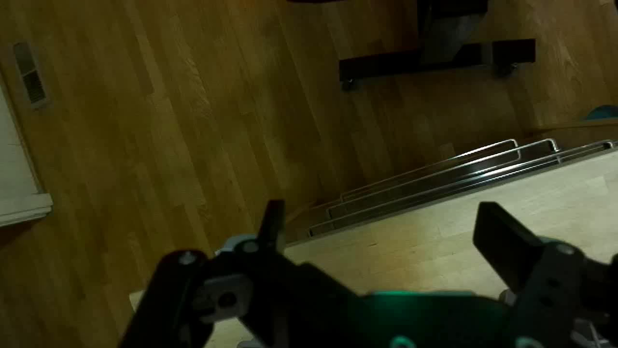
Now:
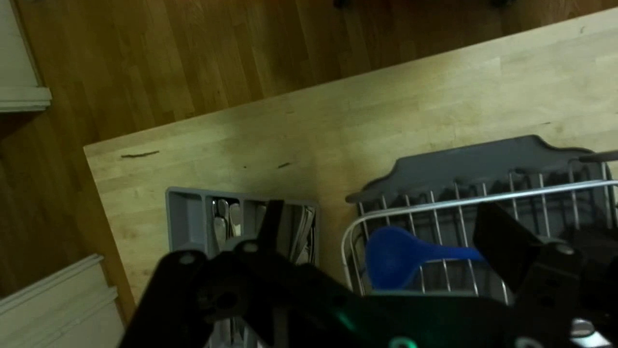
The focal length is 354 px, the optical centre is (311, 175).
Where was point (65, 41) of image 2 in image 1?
[67, 145]
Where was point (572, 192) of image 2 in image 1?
out of view
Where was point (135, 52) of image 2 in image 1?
[141, 150]
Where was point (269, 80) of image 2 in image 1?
[283, 165]
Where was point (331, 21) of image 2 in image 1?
[340, 104]
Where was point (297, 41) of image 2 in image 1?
[307, 126]
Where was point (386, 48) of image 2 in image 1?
[398, 125]
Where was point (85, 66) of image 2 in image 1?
[89, 168]
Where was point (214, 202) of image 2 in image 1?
out of view
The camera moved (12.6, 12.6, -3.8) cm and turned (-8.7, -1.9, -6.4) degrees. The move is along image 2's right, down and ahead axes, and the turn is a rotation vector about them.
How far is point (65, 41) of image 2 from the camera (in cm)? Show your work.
In image 1: (67, 145)
Lens distortion: small
Corrected for the turn = (67, 145) rotated by (8.7, 1.9, 6.4) degrees = (85, 64)
Parallax in y = 64 - 41 = 23 px
Pixels from centre = 64 - 175 = -111 px
Depth = (focal length · move down - pixels from centre · move ahead) / parallax = (354 · 12.6 - (-111) · (-3.8)) / 23 = (4460.4 - 421.8) / 23 = 4038.6 / 23 = 175.6 cm
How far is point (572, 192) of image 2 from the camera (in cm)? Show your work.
In image 1: out of view, so can't triangulate
Depth ≈ 40.6 cm
